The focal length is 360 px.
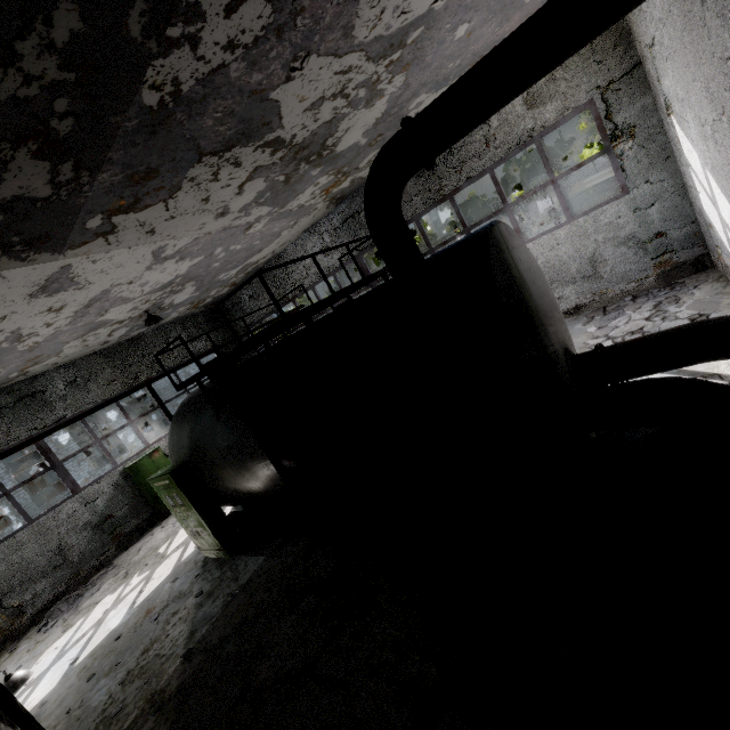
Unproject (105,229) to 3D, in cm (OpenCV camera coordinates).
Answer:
(-454, -236, 638)

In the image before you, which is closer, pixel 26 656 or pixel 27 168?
pixel 27 168

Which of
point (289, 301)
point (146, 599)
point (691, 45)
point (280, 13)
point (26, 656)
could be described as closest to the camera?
point (280, 13)

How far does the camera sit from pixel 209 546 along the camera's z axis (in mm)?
8734

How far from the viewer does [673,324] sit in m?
7.66

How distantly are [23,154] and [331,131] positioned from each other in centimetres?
524

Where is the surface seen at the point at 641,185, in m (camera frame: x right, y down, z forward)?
(6.93, -4.50, 9.14)

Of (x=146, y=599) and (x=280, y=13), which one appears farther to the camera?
(x=146, y=599)

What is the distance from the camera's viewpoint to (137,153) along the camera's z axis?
499 centimetres

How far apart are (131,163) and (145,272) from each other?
4.76 metres

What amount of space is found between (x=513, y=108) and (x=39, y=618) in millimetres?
20209

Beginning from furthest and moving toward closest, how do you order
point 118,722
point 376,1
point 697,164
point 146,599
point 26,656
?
point 26,656, point 146,599, point 697,164, point 118,722, point 376,1

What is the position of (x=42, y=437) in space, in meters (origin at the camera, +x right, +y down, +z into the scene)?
(-6.96, 1.56, 7.88)

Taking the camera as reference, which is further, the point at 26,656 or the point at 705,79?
the point at 26,656

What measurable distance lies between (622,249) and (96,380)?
1825 cm

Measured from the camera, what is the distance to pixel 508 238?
5.27 metres

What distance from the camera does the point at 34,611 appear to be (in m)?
11.1

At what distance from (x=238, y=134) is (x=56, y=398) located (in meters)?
12.6

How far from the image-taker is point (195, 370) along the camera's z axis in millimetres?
41875

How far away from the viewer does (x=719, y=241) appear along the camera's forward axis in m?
7.80

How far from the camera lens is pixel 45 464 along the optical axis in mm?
44438

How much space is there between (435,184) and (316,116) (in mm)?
5797

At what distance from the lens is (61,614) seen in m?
10.7
